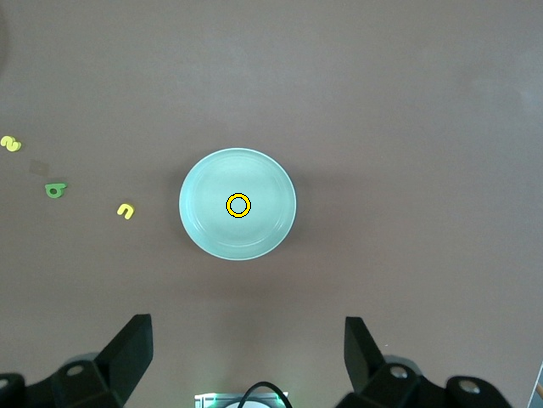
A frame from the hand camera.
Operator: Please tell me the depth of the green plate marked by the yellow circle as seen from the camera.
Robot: The depth is 0.582 m.
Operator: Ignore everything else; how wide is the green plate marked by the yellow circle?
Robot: The green plate marked by the yellow circle: about 0.199 m.
